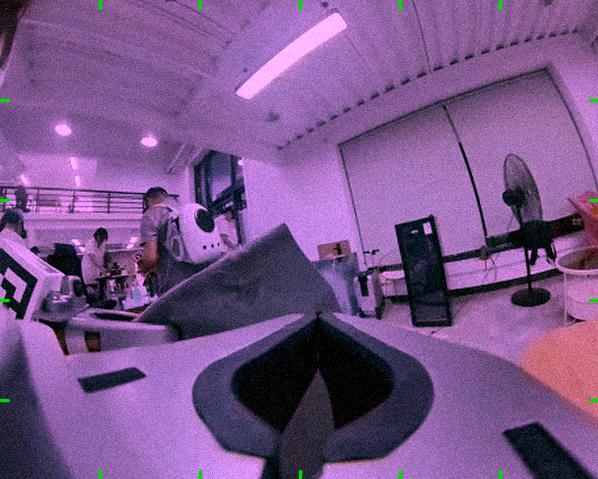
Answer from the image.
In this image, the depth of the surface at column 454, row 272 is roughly 7 feet.
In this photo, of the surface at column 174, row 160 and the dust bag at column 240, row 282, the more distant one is the surface at column 174, row 160.
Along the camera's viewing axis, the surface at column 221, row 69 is 5 feet out.
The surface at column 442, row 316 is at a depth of 5 feet.
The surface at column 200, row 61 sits 5 feet from the camera.
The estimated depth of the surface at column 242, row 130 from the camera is 9 feet.
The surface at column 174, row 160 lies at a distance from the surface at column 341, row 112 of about 23 feet.
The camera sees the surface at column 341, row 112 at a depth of 9 feet.
